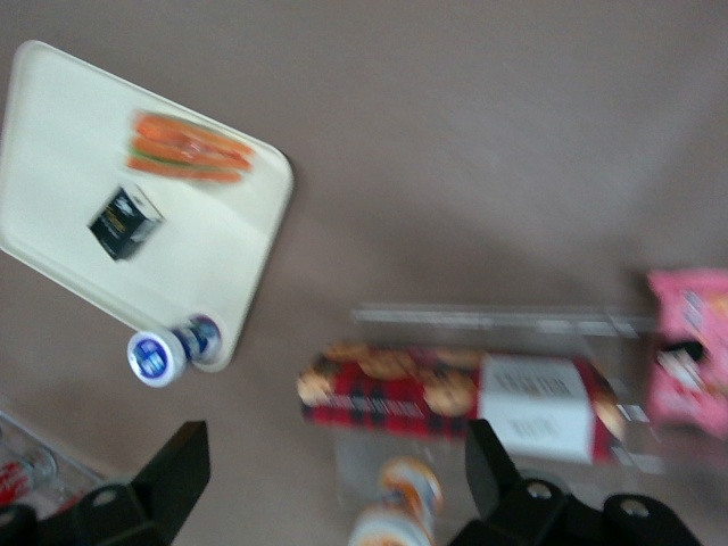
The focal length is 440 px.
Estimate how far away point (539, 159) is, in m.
0.383
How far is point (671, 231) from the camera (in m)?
0.363
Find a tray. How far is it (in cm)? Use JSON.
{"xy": [69, 114], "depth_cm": 51.5}
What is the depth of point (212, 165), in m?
0.466
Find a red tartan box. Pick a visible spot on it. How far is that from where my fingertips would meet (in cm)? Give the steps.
Where the fingertips would meet: at (341, 424), depth ≈ 15.5 cm
Red tartan box: at (549, 406), depth ≈ 30.4 cm
Ahead = object depth − fingertip depth = 30.4 − 15.5 = 14.9 cm
Right of the fingertips ≈ 13.6 cm
Down from the fingertips ≈ 3.9 cm
Straight-line distance = √(ahead² + right² + down²) = √(14.9² + 13.6² + 3.9²) = 20.5 cm
